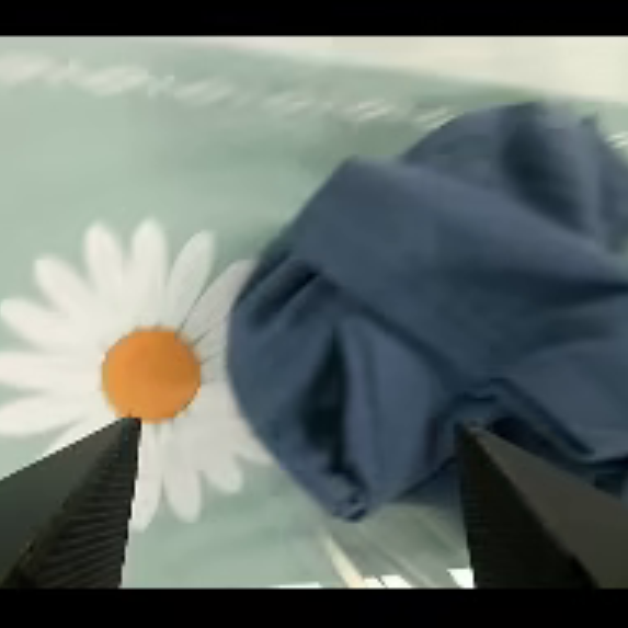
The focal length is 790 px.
In this image, the depth of the surface at (261,448) is roughly 0.325 m.
The surface at (162,248) is at a depth of 0.302 m.
The range from the camera to the surface at (596,146) is 0.371 m.
